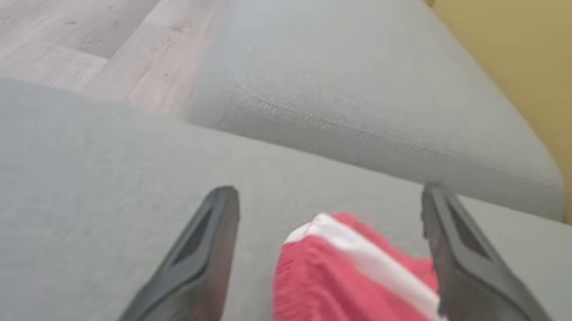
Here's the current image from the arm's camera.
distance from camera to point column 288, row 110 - 57.2 centimetres
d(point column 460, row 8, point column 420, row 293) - 128.3 centimetres
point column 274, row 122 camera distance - 56.8 centimetres
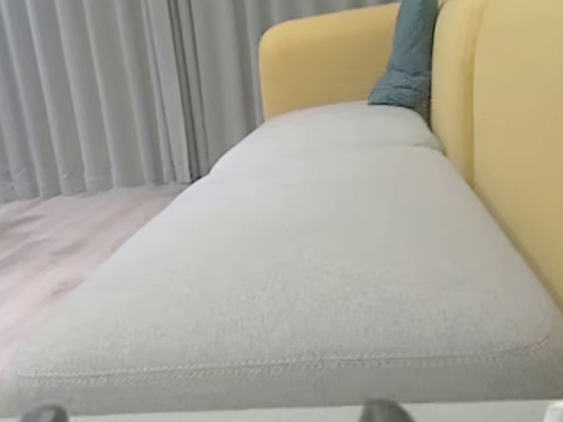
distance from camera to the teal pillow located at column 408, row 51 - 239.2 centimetres
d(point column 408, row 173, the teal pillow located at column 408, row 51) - 119.8 centimetres
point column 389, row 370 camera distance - 59.8 centimetres
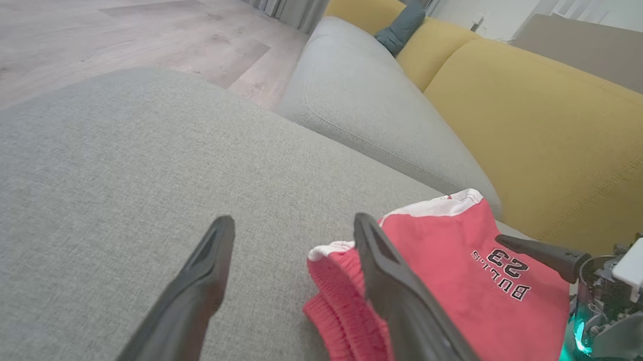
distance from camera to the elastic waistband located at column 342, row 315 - 16.0 centimetres
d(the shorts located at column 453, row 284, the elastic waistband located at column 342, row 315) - 11.6 centimetres
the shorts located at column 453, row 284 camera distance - 23.5 centimetres
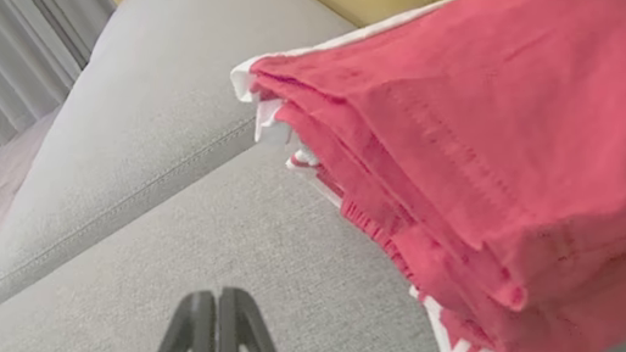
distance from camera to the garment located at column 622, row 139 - 16.4 centimetres
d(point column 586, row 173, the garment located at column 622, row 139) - 1.2 centimetres
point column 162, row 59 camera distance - 94.1 centimetres
